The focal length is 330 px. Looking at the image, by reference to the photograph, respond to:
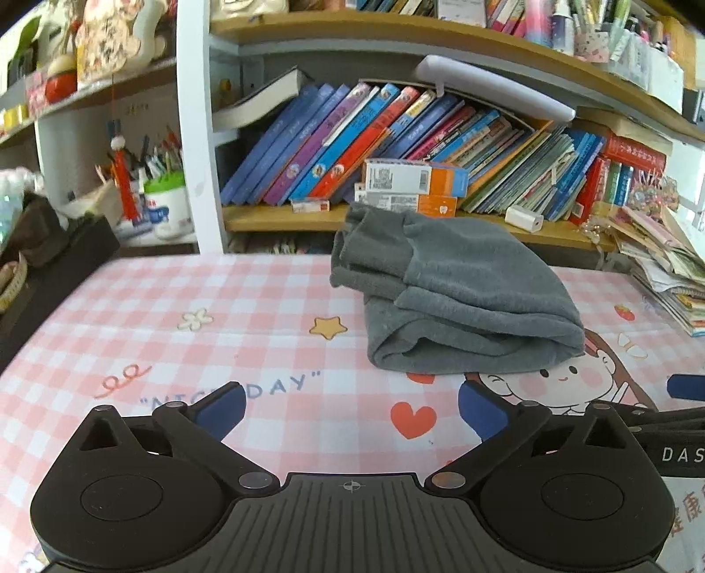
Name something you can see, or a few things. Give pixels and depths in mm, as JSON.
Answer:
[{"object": "pen cup", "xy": [165, 207], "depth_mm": 455}, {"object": "pink checked table cover", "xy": [212, 309], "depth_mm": 333}, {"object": "grey garment", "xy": [454, 295], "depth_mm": 244}]

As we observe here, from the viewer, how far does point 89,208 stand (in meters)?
0.439

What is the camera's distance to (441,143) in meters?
0.433

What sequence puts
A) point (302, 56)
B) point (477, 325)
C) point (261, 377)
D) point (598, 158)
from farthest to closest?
point (302, 56) → point (598, 158) → point (261, 377) → point (477, 325)

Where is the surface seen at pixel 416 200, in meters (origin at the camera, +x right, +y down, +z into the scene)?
(0.087, -0.144, 0.433)

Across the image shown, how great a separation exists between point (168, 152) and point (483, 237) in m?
0.564

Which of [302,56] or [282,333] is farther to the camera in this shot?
[302,56]

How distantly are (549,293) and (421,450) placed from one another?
0.174 metres

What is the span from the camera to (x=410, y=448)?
0.207 meters

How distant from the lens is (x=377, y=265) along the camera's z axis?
9.93 inches

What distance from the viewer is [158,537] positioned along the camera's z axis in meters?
0.039

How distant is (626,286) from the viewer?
0.407 meters

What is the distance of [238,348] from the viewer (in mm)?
285

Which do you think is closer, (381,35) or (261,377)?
(261,377)

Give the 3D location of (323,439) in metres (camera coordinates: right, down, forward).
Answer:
(-0.020, 0.092, 0.213)

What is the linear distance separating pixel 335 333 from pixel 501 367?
15.4cm

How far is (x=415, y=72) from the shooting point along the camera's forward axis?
1.241ft

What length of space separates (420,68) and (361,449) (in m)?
0.437
